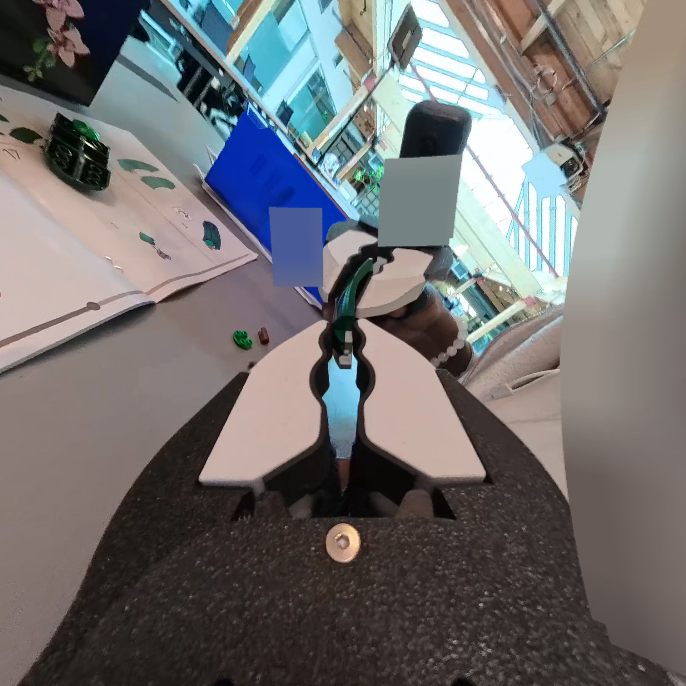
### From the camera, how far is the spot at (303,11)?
449.8 cm

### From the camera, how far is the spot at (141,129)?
33.2 cm

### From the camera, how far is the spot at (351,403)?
29.7 cm

